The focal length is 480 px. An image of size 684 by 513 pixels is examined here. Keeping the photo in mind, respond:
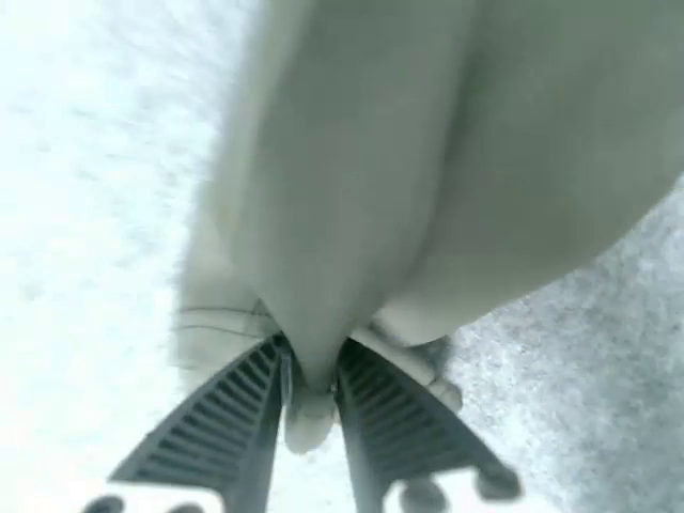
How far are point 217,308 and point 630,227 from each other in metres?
0.186

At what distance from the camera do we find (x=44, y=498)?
29.8 cm

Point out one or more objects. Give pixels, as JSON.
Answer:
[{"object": "olive shirt", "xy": [428, 160]}]

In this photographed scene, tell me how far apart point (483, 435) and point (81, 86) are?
10.33 inches

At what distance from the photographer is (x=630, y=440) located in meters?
0.234

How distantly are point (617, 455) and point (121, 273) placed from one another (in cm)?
26.7

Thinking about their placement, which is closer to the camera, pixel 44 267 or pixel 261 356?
pixel 261 356

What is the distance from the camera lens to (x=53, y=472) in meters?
0.292

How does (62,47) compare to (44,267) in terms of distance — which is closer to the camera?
(62,47)

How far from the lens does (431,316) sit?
20.9 centimetres

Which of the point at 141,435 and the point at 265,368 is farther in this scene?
the point at 141,435

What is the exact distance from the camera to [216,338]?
23.2 centimetres

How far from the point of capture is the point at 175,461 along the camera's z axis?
0.278 feet

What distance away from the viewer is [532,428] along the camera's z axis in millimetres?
240

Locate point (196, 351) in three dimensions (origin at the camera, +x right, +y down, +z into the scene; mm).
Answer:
(-73, 47, 242)

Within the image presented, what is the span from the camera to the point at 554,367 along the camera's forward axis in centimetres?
23.2

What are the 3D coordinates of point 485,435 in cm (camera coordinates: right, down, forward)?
(7.4, 9.0, 24.5)

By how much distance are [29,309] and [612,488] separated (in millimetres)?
321
